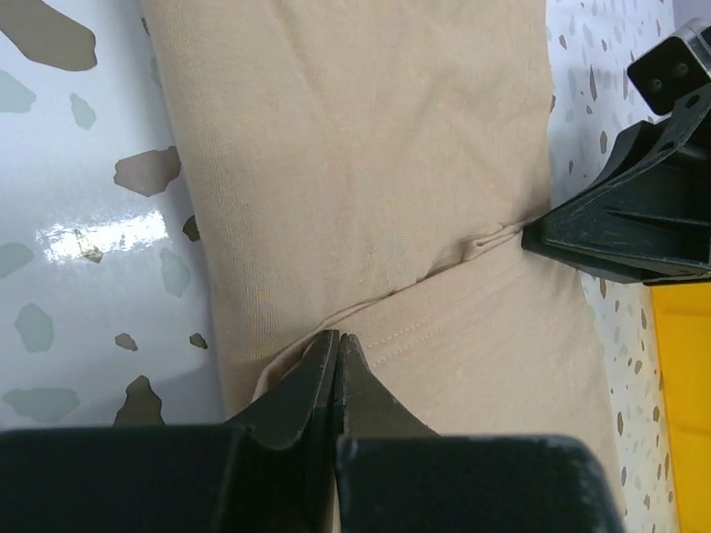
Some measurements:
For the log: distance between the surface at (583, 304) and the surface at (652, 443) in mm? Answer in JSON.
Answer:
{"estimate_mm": 246}
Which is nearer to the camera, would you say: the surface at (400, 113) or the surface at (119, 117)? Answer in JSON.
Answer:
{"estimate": "surface at (119, 117)"}
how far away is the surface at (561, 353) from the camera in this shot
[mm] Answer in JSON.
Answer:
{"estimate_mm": 247}
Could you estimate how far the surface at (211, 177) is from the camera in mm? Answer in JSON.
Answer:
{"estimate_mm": 123}
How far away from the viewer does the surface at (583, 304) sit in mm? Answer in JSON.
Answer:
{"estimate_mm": 267}
